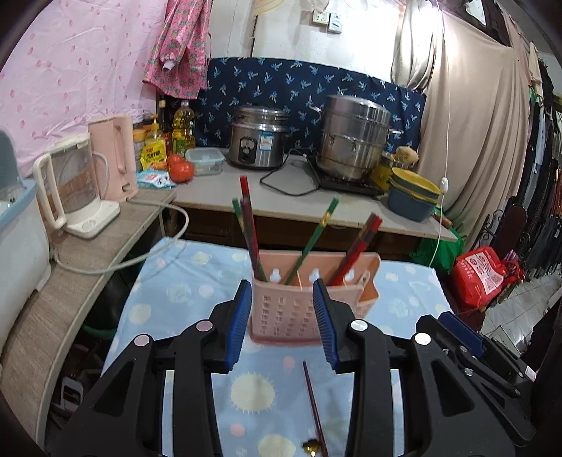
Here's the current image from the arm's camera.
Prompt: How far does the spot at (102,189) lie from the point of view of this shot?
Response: 16.9 inches.

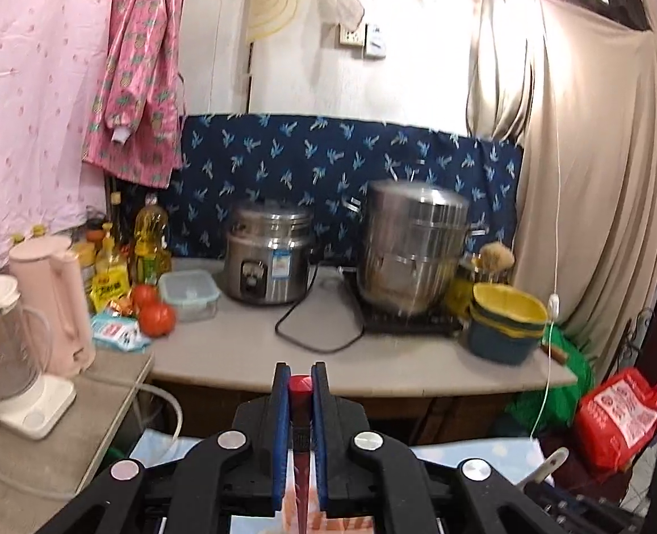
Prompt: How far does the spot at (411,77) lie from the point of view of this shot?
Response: 44.0 inches.

